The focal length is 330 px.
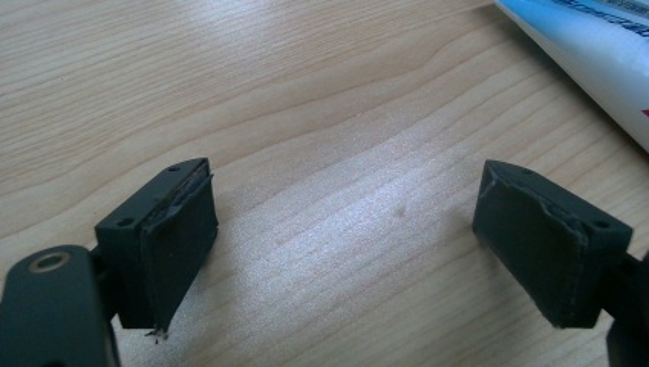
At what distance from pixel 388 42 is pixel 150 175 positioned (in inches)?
4.09

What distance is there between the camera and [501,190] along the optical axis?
0.081m

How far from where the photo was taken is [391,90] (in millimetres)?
126

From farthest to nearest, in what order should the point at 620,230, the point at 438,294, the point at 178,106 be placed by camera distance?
the point at 178,106 > the point at 438,294 > the point at 620,230

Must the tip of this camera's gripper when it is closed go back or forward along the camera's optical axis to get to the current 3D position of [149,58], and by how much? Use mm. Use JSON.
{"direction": "forward", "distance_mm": 18}

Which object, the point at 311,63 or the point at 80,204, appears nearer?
the point at 80,204

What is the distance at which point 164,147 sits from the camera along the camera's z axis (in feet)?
0.373

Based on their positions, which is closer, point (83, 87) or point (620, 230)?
point (620, 230)

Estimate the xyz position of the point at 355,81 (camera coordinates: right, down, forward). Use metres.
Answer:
(0.012, -0.039, 0.127)

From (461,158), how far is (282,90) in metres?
0.069

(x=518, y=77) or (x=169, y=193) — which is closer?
(x=169, y=193)

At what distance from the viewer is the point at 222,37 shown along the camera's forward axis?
0.135 metres

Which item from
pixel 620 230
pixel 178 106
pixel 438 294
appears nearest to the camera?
pixel 620 230

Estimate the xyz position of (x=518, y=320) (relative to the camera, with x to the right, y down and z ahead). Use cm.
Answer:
(5.5, 3.9, 9.3)

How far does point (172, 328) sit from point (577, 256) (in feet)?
0.321

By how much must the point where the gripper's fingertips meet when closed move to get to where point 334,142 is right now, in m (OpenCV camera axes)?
(-0.006, -0.016, 0.004)

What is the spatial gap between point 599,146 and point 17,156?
0.202 m

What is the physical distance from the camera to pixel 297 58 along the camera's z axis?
0.431 feet

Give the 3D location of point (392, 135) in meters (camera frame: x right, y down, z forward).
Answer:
(0.024, -0.017, 0.118)

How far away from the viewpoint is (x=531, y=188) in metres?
0.073

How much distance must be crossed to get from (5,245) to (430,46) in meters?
0.162

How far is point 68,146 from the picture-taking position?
0.113 meters

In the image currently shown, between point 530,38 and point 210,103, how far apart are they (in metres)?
0.134

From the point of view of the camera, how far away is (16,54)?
129 millimetres

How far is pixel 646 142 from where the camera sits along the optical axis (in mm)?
111

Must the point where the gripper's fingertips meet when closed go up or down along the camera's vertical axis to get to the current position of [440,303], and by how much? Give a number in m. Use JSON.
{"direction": "down", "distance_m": 0.032}

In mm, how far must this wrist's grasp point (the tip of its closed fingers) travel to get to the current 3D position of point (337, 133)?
21
